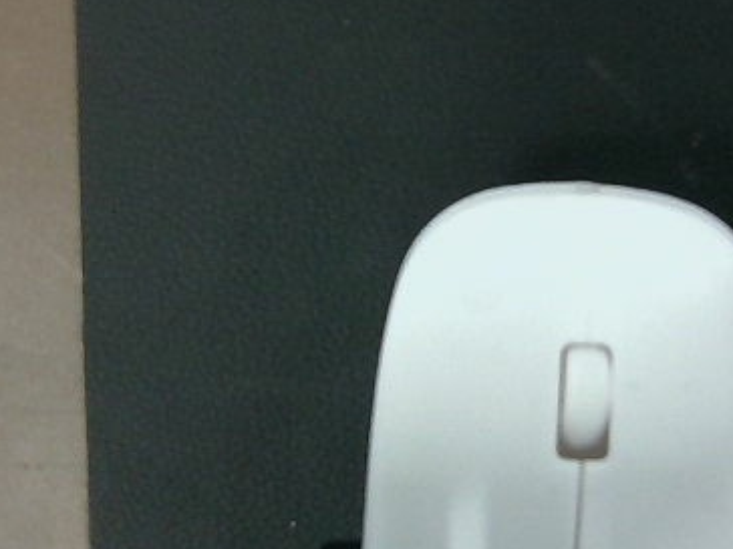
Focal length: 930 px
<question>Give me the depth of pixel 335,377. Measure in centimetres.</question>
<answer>Pixel 335,377 appears at a camera distance of 16.3 centimetres.</answer>
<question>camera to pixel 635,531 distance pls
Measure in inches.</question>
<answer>The range from the camera to pixel 635,531 is 5.0 inches.</answer>
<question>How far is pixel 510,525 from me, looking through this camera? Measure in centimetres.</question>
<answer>From the lens, pixel 510,525 is about 12.9 centimetres away.</answer>
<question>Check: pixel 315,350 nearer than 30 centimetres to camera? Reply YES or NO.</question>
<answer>YES.</answer>
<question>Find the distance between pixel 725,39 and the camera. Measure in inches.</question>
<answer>Relative to the camera, pixel 725,39 sits at a depth of 5.7 inches.</answer>
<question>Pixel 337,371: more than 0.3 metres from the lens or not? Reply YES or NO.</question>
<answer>NO.</answer>
